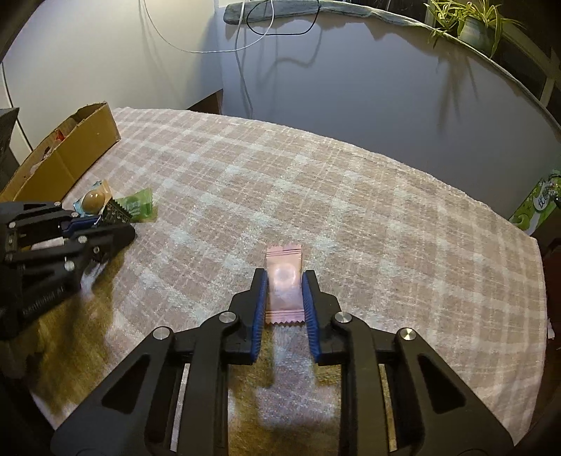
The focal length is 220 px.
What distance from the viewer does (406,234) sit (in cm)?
14.5

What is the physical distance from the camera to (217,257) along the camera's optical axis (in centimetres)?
13.5

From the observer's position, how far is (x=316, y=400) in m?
0.083

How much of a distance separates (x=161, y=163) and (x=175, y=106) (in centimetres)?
45.9

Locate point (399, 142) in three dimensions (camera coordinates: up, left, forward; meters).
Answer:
(0.226, -0.340, 0.526)

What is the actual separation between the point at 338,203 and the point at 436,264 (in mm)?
92

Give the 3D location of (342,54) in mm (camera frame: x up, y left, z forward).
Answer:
(429, -155, 415)

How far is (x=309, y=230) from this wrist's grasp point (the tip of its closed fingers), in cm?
3.9

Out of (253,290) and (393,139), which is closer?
(253,290)

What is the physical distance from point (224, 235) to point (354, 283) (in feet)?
0.299

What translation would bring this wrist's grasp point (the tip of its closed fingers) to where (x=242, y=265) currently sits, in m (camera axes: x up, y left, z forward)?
(0.009, 0.026, 0.003)

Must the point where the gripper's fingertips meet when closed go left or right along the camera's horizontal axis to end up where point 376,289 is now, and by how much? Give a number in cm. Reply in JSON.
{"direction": "right", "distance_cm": 5.9}

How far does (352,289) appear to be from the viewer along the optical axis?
0.122 meters

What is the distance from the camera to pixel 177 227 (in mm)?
148

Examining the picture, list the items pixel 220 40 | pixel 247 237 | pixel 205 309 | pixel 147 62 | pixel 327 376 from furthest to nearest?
pixel 220 40
pixel 147 62
pixel 247 237
pixel 205 309
pixel 327 376

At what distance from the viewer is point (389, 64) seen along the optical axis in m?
0.378

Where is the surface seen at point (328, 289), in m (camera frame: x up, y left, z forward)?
(-0.041, -0.028, 0.123)

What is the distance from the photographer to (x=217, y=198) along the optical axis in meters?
0.165

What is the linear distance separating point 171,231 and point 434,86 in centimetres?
61.1

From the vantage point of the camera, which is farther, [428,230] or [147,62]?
[147,62]

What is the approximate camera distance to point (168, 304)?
4.51 inches

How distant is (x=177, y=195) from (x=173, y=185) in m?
0.015

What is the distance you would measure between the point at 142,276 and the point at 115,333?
0.047 m

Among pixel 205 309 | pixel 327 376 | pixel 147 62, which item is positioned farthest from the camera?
pixel 147 62

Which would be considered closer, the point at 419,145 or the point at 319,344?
the point at 319,344

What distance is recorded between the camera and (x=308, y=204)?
161 millimetres

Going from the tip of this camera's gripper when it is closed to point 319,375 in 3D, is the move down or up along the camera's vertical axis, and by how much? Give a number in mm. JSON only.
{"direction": "down", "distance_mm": 46}
